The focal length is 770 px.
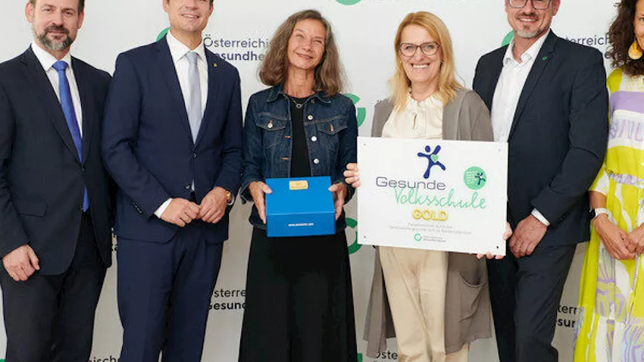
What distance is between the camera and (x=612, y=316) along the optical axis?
312 centimetres

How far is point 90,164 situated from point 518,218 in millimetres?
1805

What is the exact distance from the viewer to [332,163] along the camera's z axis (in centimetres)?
320

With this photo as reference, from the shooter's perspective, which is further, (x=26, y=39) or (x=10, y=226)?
(x=26, y=39)

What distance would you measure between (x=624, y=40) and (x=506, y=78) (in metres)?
0.50

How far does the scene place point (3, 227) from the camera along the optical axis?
2988 mm

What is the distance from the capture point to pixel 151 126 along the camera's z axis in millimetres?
3209

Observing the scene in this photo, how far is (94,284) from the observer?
10.9 ft

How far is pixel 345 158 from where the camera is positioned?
3.25 m

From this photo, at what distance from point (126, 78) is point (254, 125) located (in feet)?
1.84

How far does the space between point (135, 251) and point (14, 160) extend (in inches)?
23.6

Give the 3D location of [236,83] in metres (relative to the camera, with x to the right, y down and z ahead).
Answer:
(-0.38, -0.43, 3.44)

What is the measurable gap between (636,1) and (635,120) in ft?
1.65

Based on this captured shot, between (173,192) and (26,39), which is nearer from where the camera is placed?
(173,192)

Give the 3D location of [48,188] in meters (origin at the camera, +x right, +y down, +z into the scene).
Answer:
(-1.10, 0.03, 3.10)

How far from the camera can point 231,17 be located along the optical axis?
4254mm

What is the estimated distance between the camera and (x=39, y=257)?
3.08m

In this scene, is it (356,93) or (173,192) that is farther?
(356,93)

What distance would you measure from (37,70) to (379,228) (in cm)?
154

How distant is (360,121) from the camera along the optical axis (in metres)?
4.27

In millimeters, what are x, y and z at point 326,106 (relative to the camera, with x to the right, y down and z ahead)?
(21, -307, 3184)
